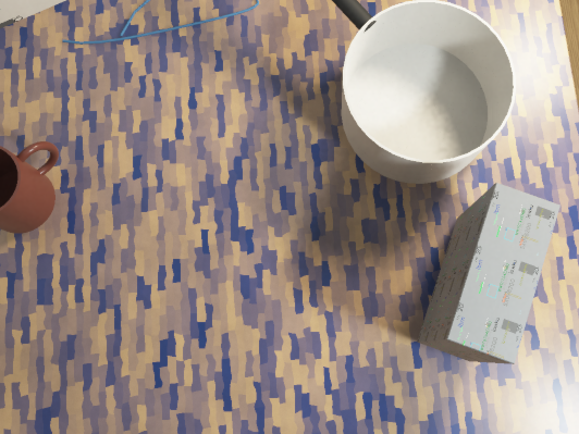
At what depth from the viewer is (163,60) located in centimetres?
94.5

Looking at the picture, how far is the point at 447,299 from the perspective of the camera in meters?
0.748

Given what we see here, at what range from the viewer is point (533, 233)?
2.263ft

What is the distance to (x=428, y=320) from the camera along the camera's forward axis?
0.837 metres

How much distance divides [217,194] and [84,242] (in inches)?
6.77

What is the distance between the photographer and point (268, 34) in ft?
3.108

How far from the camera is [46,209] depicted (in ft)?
2.929

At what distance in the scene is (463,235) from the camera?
796 mm

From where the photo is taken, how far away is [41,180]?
87.7 centimetres

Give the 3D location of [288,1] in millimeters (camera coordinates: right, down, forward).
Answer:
(-1, -291, 955)

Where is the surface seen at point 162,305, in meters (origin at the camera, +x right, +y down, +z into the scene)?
(-0.153, 0.106, 0.886)

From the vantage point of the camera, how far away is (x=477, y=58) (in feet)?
2.920

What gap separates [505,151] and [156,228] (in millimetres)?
454

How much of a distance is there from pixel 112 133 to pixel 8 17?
8.17 inches

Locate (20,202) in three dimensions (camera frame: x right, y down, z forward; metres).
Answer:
(-0.301, -0.017, 0.822)
